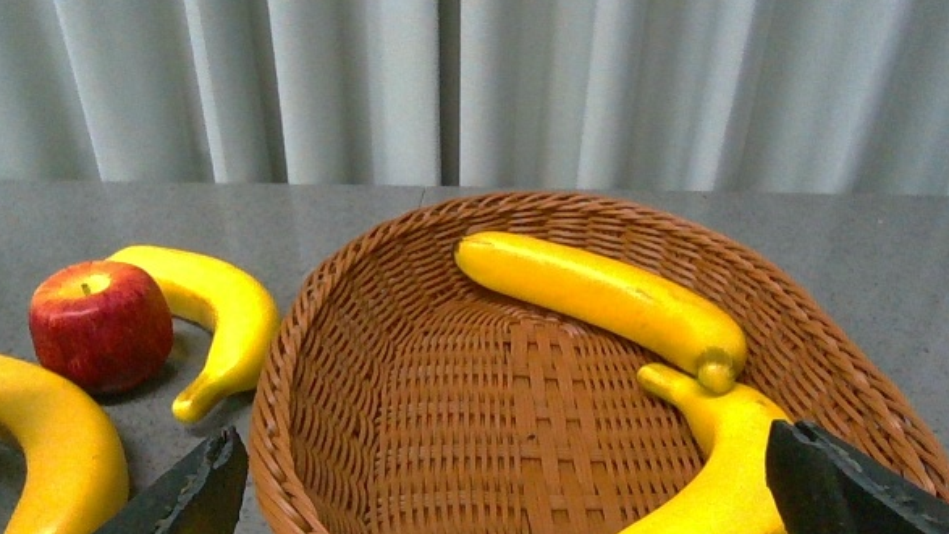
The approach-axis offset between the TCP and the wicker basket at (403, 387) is 20.1 cm.
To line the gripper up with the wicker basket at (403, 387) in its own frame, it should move 2.5 cm to the left and 14.7 cm down.
